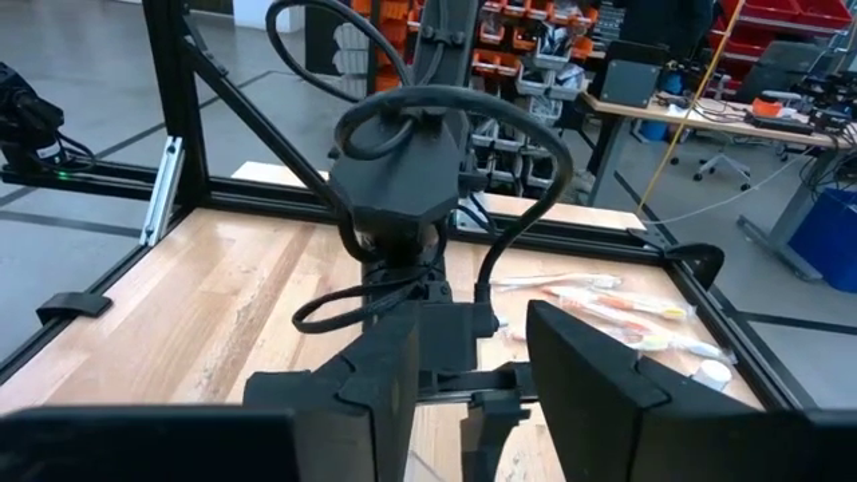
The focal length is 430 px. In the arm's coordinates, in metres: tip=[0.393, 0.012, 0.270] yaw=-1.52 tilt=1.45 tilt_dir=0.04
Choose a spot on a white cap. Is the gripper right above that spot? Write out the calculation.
White cap: at (713, 375)
Where the gripper would land: below the image
Offset right in the image: about 0.244 m
Offset up in the image: about 0.178 m
Image right, in the arm's axes = (cos(yaw), sin(yaw)) = (cos(-1.52), sin(-1.52)) = (0.051, -0.999)
Image up, in the arm's axes = (-sin(yaw), cos(yaw)) = (0.999, 0.051)
Move = offset right * image right + offset up * image up = 0.244 * (0.051, -0.999) + 0.178 * (0.999, 0.051) = (0.190, -0.235) m
Goal = tip + move = (0.393, 0.012) + (0.190, -0.235) = (0.583, -0.223) m
Length of the move = sqrt(0.190^2 + (-0.235)^2) = 0.302 m
Lined up (within 0.02 m)? 0.302 >= 0.02, so no
